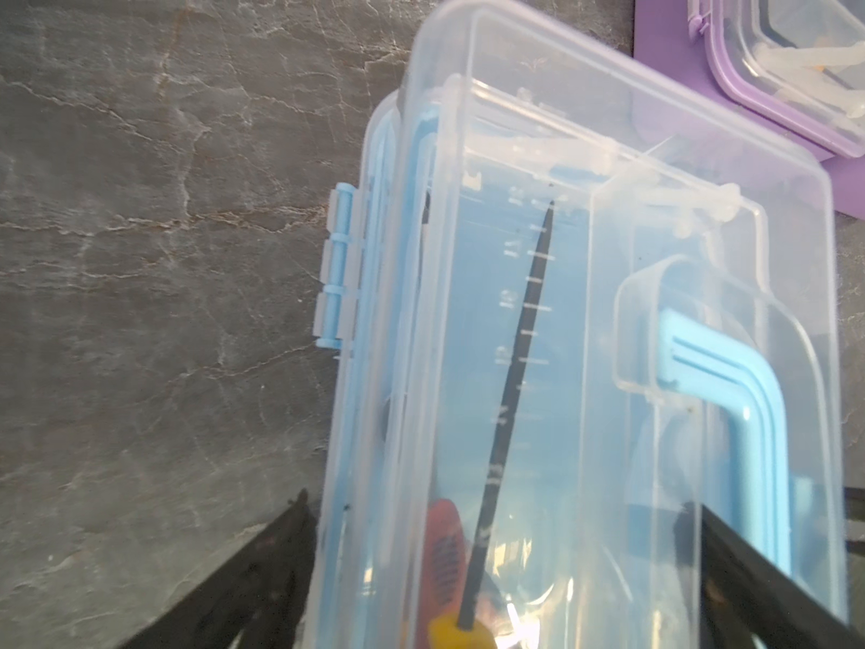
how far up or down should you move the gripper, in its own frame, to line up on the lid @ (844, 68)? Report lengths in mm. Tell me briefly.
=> Go 114 millimetres up.
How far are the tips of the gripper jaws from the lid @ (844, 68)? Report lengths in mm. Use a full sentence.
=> The gap between the jaw tips and the lid @ (844, 68) is about 289 millimetres.
